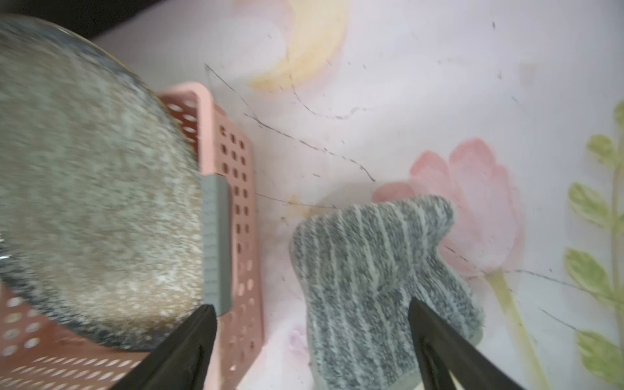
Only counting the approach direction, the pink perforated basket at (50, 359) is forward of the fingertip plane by 6.7 cm.
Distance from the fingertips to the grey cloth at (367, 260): 6.0 cm.
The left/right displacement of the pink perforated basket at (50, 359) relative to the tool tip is 27.3 cm left.
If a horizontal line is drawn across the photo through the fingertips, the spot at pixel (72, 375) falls below it.
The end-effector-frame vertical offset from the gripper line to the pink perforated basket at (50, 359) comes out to 16.4 cm down.
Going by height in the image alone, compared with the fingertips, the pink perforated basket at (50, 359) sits lower.
